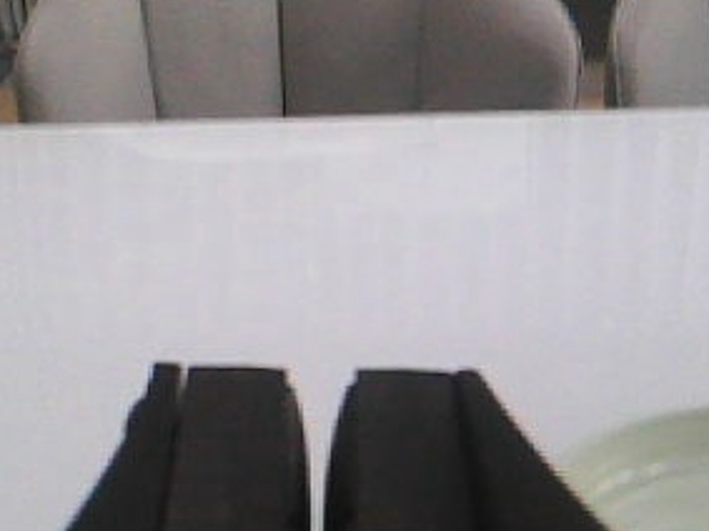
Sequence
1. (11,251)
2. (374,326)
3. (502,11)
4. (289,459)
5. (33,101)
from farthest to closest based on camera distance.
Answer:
1. (502,11)
2. (33,101)
3. (11,251)
4. (374,326)
5. (289,459)

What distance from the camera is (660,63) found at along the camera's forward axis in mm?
1087

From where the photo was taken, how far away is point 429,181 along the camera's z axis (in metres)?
0.760

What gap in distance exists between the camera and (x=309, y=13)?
112.7 centimetres

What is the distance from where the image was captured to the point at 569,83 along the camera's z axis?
3.453ft

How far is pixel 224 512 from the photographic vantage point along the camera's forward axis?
0.090m

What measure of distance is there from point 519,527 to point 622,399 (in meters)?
0.451

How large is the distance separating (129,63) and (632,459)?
28.75 inches

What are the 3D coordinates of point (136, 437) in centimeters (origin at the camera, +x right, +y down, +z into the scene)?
(-1.7, 1.4, 9.9)

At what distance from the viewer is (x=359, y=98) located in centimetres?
113.1

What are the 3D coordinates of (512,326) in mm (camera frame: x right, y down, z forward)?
(74, 29, 585)

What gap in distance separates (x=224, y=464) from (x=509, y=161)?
2.322 ft

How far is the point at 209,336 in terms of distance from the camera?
0.580 metres

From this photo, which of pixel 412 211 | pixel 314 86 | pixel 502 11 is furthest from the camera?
pixel 314 86

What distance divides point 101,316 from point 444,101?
57.1 centimetres

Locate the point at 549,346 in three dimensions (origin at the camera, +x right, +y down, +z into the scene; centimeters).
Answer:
(8.9, 3.7, 56.6)

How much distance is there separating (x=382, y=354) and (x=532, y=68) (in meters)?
0.558

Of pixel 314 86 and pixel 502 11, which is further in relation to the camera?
pixel 314 86

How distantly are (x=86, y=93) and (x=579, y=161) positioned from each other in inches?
17.50

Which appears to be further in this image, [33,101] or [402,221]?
[33,101]

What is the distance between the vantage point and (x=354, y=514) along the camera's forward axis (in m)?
0.093

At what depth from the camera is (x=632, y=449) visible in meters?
0.440

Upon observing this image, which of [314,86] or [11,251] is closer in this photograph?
[11,251]
